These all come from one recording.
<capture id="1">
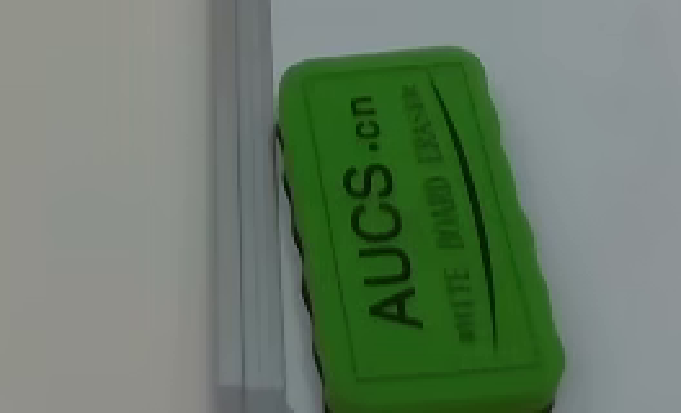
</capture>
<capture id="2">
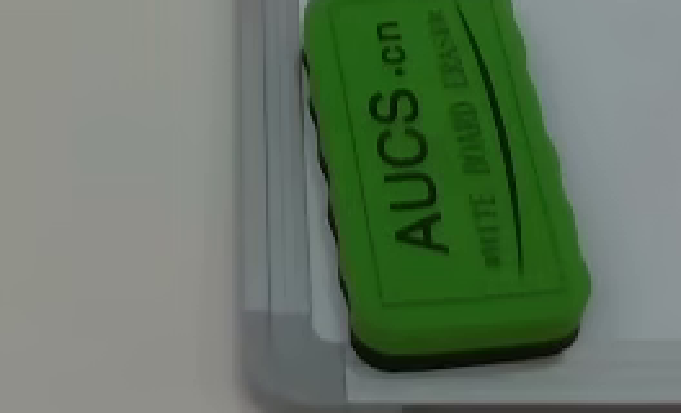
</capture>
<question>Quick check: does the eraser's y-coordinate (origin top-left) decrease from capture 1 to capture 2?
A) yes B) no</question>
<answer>A)</answer>
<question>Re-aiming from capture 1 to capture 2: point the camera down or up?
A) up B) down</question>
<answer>B)</answer>
